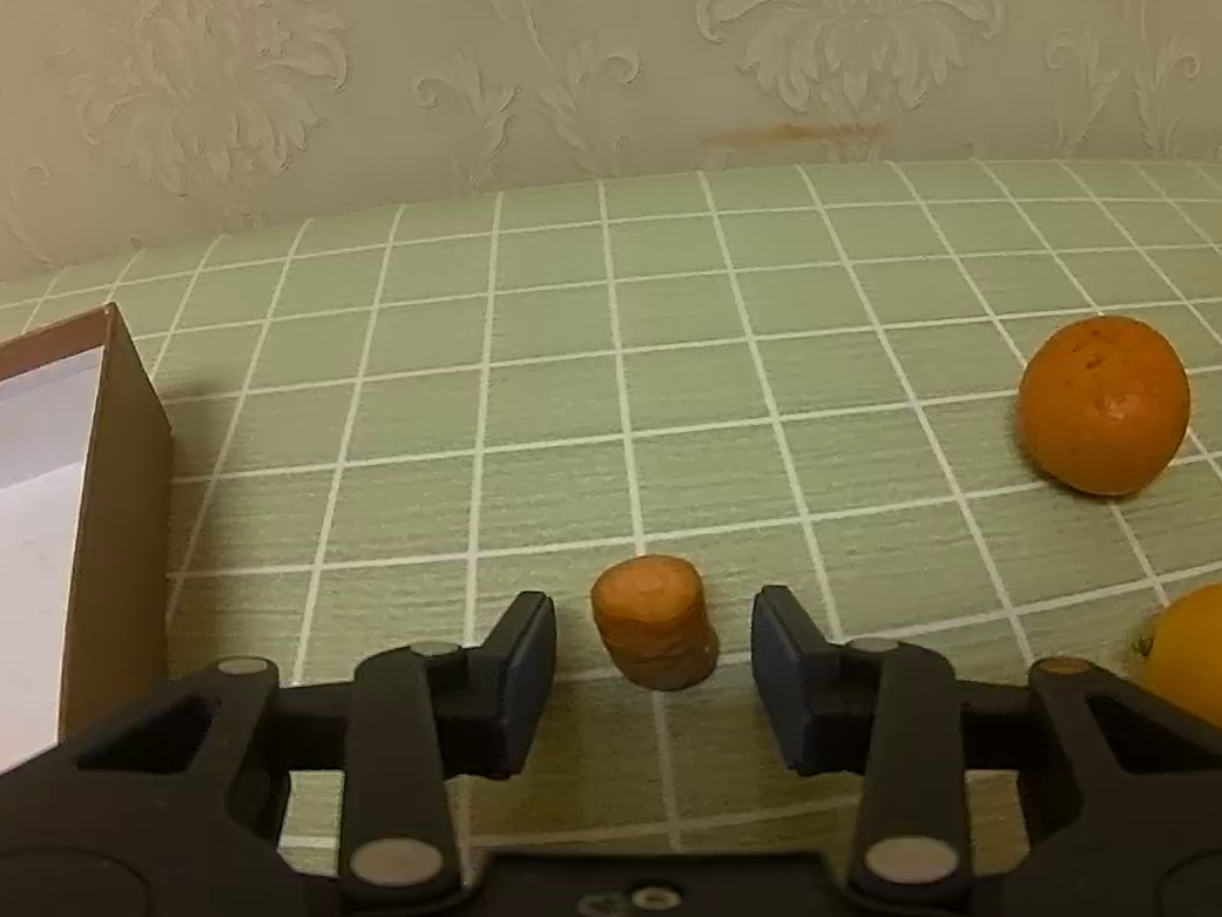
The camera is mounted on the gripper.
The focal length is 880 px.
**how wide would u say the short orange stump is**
2.0 cm

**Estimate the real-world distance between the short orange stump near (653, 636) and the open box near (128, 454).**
13.3 cm

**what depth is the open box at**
18.1 cm

